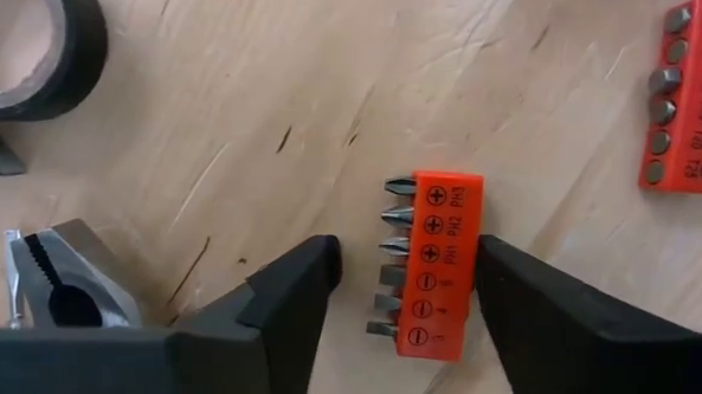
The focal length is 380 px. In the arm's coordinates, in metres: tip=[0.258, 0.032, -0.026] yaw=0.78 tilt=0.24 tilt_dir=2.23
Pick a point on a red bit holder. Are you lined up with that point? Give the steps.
Red bit holder: at (695, 82)
Spot straight below the gripper: (400, 251)
Gap right in the picture ≈ 0.067 m
Gap up in the picture ≈ 0.045 m
Picture right, in the arm's axes = (cos(yaw), sin(yaw)) = (cos(0.78), sin(0.78)) = (0.711, 0.703)
Picture up, in the arm's axes = (-sin(yaw), cos(yaw)) = (-0.703, 0.711)
Move = gap right * picture right + gap up * picture up = 0.067 * (0.711, 0.703) + 0.045 * (-0.703, 0.711) = (0.016, 0.079) m
Goal = tip + move = (0.258, 0.032) + (0.016, 0.079) = (0.274, 0.111) m
Distance to move = sqrt(0.016^2 + 0.079^2) = 0.081 m
Lined up (within 0.02 m)? 0.081 >= 0.02, so no
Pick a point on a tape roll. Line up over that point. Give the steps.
Tape roll: at (52, 90)
Spot straight below the gripper: (400, 251)
Gap right in the picture ≈ -0.081 m
Gap up in the picture ≈ 0.043 m
Picture right, in the arm's axes = (cos(yaw), sin(yaw)) = (cos(0.78), sin(0.78)) = (0.711, 0.703)
Picture up, in the arm's axes = (-sin(yaw), cos(yaw)) = (-0.703, 0.711)
Move = gap right * picture right + gap up * picture up = -0.081 * (0.711, 0.703) + 0.043 * (-0.703, 0.711) = (-0.088, -0.026) m
Goal = tip + move = (0.258, 0.032) + (-0.088, -0.026) = (0.170, 0.006) m
Distance to move = sqrt((-0.088)^2 + (-0.026)^2) = 0.092 m
Lined up already (within 0.02 m)? 0.092 >= 0.02, so no
